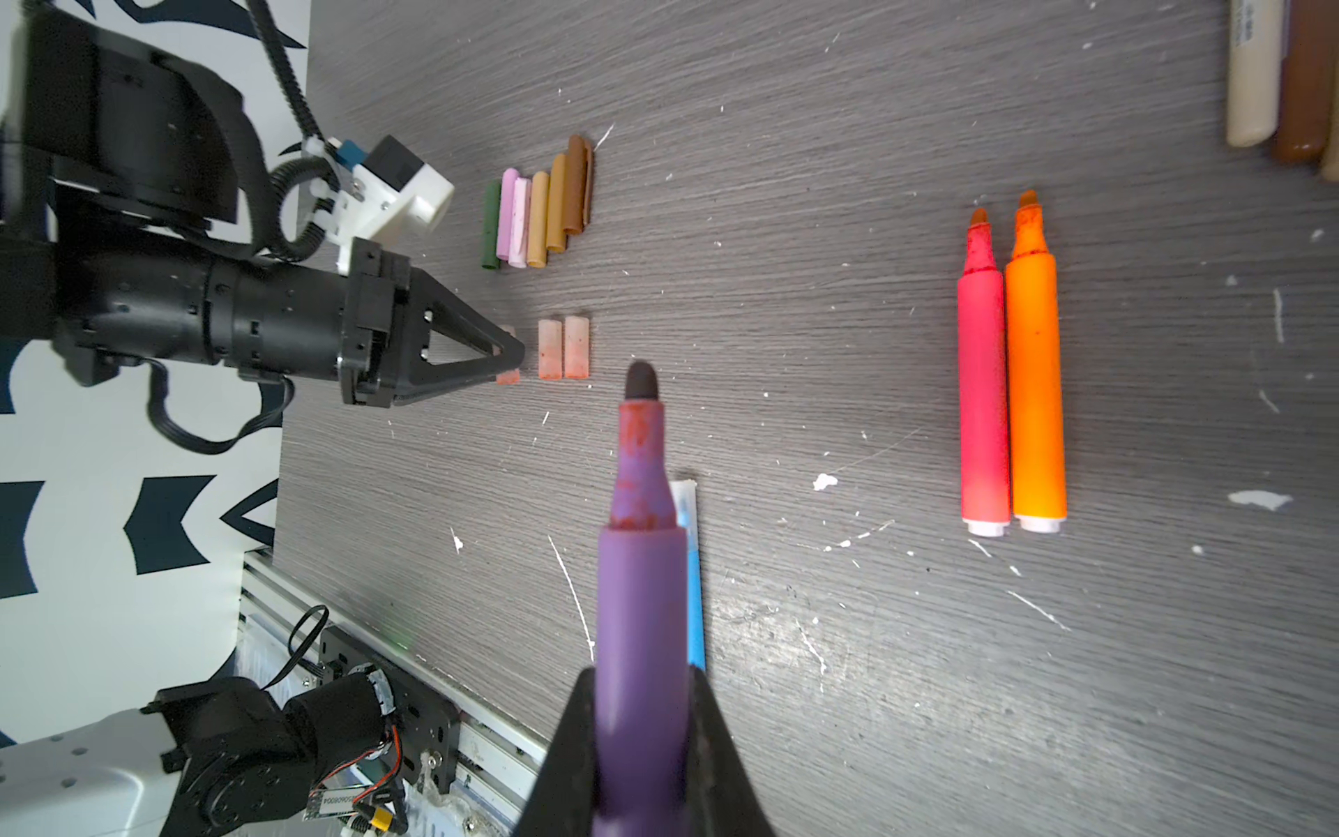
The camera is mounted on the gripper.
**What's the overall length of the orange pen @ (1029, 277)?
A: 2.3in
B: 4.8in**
B

